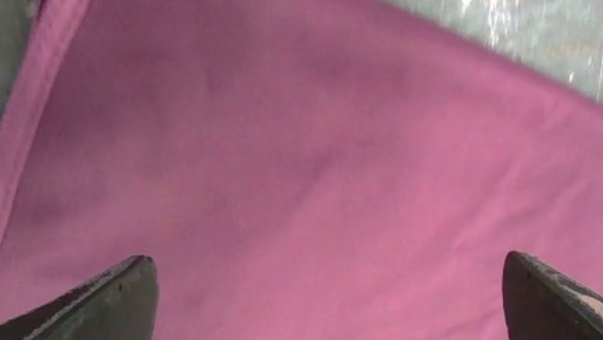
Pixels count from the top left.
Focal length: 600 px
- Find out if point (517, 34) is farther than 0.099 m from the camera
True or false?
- true
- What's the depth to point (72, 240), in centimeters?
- 17.0 cm
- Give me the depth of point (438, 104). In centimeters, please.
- 22.1 cm
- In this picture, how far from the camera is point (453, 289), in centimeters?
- 25.4 cm
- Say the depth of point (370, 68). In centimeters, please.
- 20.2 cm
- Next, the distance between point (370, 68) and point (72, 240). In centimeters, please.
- 10.7 cm
